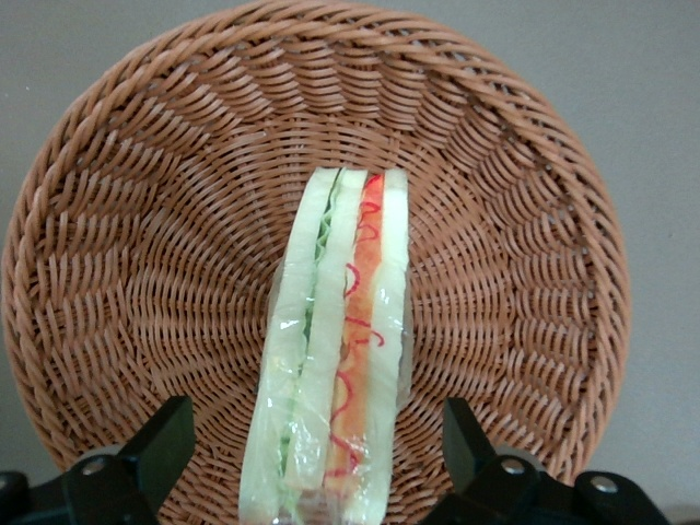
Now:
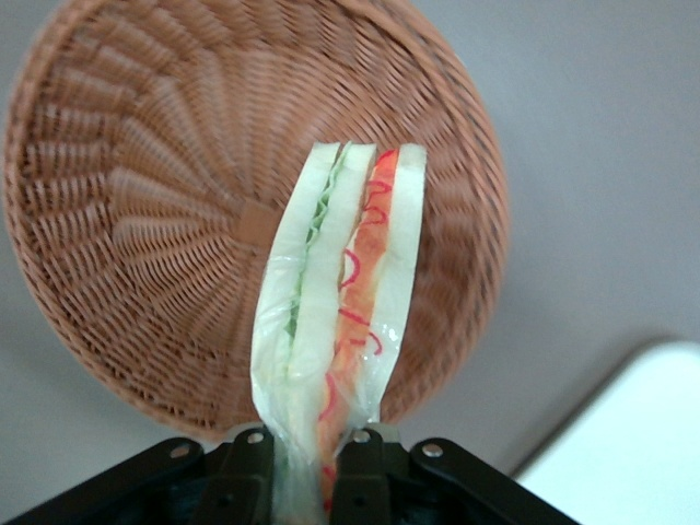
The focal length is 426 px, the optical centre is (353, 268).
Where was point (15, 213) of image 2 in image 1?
[22, 245]
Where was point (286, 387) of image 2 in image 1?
moved
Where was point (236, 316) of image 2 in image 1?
hidden
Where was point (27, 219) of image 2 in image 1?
[33, 255]
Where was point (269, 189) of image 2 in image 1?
hidden
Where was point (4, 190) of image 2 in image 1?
[17, 217]
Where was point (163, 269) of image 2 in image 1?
[180, 340]
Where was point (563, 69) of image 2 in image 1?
[670, 228]
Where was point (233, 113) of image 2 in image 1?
hidden
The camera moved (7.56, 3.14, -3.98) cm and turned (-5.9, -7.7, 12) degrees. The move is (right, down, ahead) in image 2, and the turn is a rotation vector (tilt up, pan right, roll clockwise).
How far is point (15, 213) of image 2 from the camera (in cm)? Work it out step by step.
Match in image 1: (22, 245)
Lens distortion: small
Without the rotation = (22, 245) rotated by (5.9, 7.7, -12) degrees = (102, 263)
Parallax in x = 102 - 15 = 87 px
Pixels from centre = 102 - 353 = -251 px
Depth = (focal length * move right - pixels from centre * move ahead) / parallax = (426 * 7.56 - (-251) * (-3.98)) / 87 = (3220.56 - 998.98) / 87 = 2221.58 / 87 = 25.5 cm
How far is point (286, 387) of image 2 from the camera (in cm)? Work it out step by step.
Match in image 1: it moved, so can't triangulate
Estimated depth ≈ 12.1 cm
